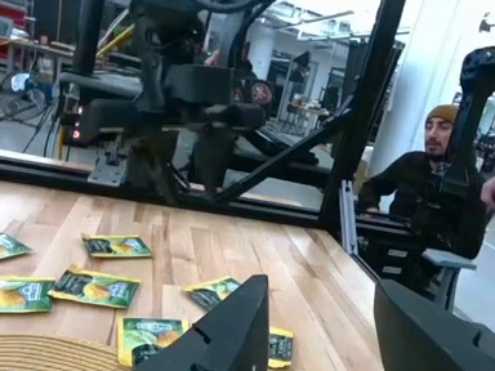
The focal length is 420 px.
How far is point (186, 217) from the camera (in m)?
0.708
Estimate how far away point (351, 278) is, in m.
0.653
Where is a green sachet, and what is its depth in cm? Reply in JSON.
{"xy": [84, 285], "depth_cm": 44.3}
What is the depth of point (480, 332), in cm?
7.5
